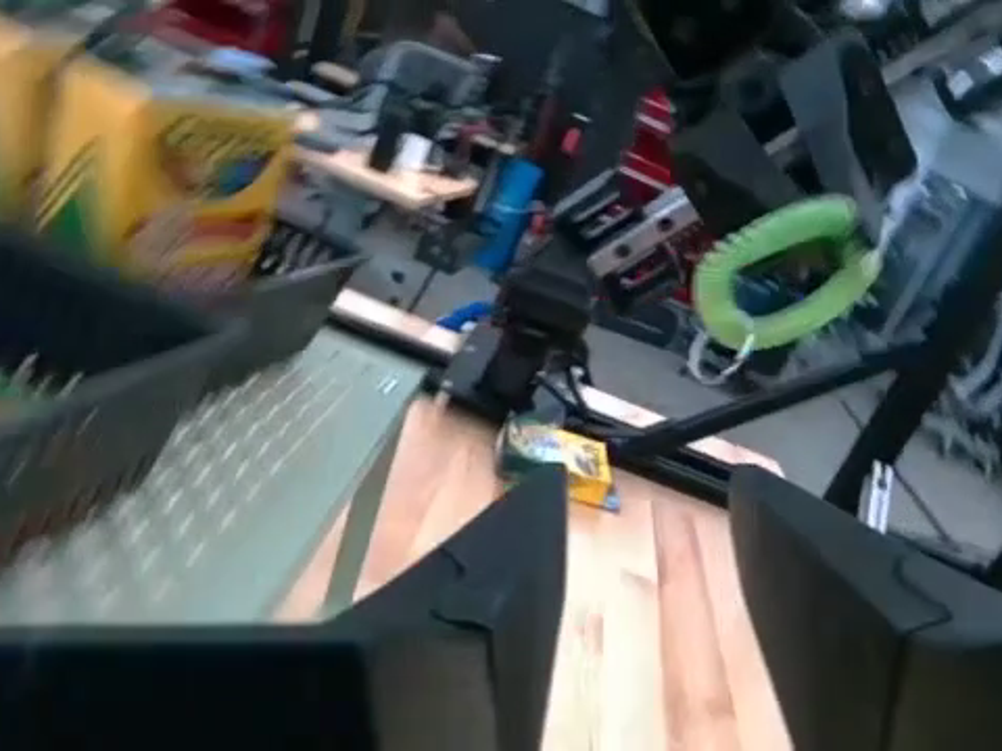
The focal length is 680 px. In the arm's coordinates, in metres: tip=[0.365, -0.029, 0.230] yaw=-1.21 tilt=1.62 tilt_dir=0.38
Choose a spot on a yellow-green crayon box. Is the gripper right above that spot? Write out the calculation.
Yellow-green crayon box: pixel (165, 170)
Where the gripper would land: below the picture
Offset right in the picture ≈ -0.154 m
Offset up in the picture ≈ 0.120 m
Picture right, in the arm's axes = (cos(yaw), sin(yaw)) = (cos(-1.21), sin(-1.21)) = (0.353, -0.936)
Picture up, in the arm's axes = (-sin(yaw), cos(yaw)) = (0.936, 0.353)
Move = offset right × picture right + offset up × picture up = -0.154 × (0.353, -0.936) + 0.120 × (0.936, 0.353) = (0.058, 0.187) m
New position = tip + move = (0.365, -0.029) + (0.058, 0.187) = (0.423, 0.158) m
Length of the move = √(0.058² + 0.187²) = 0.196 m
Lined up (within 0.02 m)? 0.196 ≥ 0.02, so no
